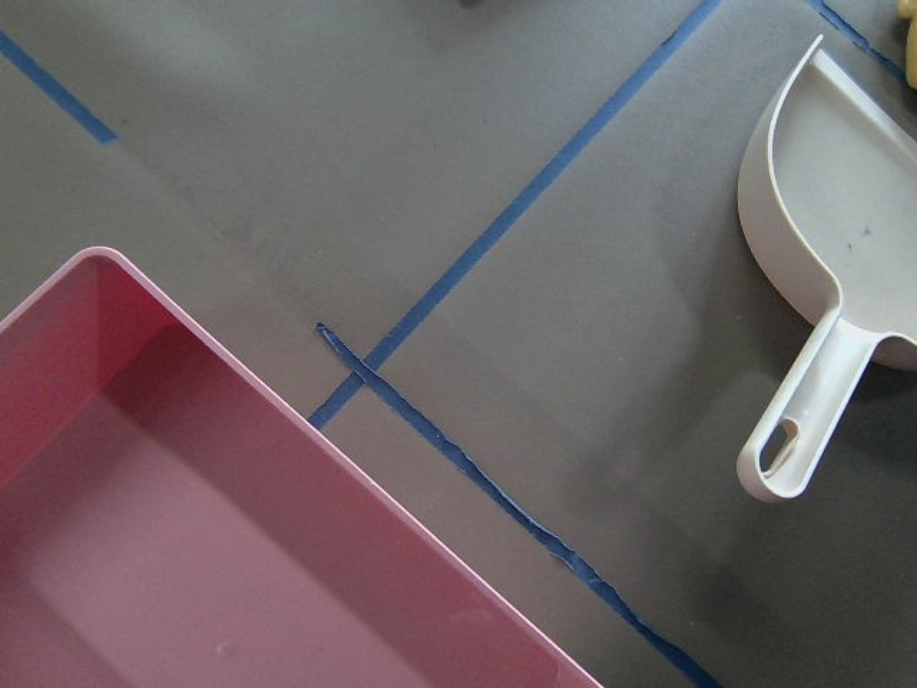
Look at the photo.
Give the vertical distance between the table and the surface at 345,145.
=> It's 0 millimetres up.
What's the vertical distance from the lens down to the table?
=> It's 389 millimetres up.
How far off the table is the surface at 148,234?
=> It's 0 millimetres up.
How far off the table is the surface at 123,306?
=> Its height is 51 millimetres.
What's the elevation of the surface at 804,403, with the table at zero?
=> Its height is 67 millimetres.
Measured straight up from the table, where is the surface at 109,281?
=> It's 77 millimetres up.
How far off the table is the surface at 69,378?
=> Its height is 33 millimetres.
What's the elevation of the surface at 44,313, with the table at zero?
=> Its height is 86 millimetres.
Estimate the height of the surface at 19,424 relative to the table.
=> It's 34 millimetres up.
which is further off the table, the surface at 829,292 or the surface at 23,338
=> It's the surface at 23,338.
